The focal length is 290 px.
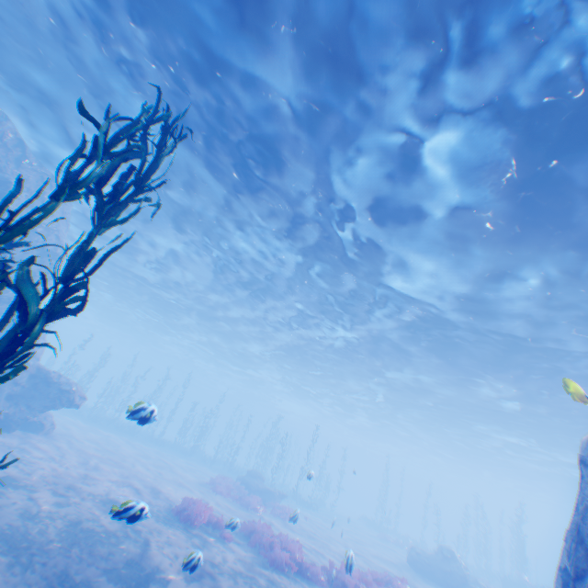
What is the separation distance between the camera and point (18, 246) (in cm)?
553

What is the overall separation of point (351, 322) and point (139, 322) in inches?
1408

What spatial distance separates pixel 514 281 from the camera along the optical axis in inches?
488

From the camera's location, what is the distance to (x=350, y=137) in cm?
966

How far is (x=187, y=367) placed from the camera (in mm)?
63781

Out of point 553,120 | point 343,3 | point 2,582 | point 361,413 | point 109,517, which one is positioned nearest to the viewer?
point 2,582

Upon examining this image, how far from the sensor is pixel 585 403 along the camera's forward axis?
5898mm

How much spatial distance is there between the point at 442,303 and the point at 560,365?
7.91m

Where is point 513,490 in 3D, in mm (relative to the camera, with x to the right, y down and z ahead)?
(40177, 35966, 53906)

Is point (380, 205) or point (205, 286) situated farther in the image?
point (205, 286)

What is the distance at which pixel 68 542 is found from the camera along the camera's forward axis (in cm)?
742

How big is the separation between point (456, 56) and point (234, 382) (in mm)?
59979

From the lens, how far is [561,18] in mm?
6086

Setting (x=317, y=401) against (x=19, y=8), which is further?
(x=317, y=401)

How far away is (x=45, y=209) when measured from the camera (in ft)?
11.4

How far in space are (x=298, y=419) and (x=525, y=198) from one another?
7364cm

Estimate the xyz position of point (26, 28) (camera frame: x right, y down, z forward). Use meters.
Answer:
(-9.45, -9.35, 10.38)

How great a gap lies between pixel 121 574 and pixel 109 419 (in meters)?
29.3

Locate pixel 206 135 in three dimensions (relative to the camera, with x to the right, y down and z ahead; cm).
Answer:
(-345, -622, 1155)

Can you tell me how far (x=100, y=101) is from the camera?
39.1 ft

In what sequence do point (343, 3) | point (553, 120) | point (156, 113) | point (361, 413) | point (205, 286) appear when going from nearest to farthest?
1. point (156, 113)
2. point (343, 3)
3. point (553, 120)
4. point (205, 286)
5. point (361, 413)

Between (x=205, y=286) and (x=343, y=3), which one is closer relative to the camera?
(x=343, y=3)

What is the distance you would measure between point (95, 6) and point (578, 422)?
1366 inches
